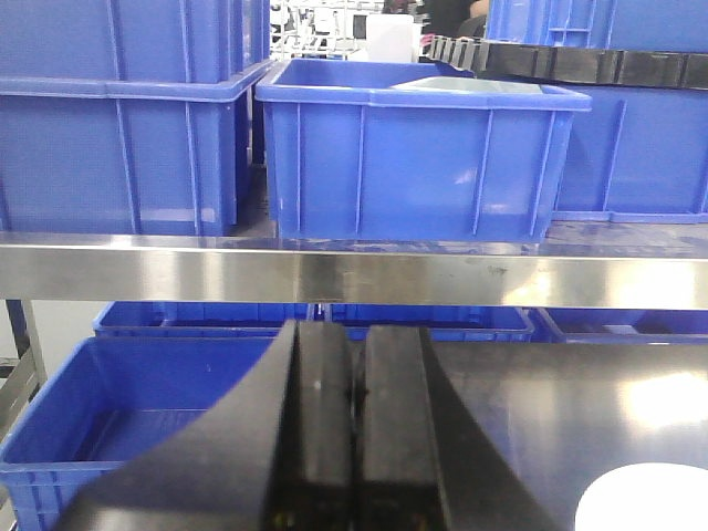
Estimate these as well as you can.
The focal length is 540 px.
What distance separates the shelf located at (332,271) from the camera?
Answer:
Somewhere near 56.6 cm.
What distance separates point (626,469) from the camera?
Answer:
Somewhere near 41.1 cm.
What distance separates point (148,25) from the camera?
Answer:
Somewhere near 52.8 cm.
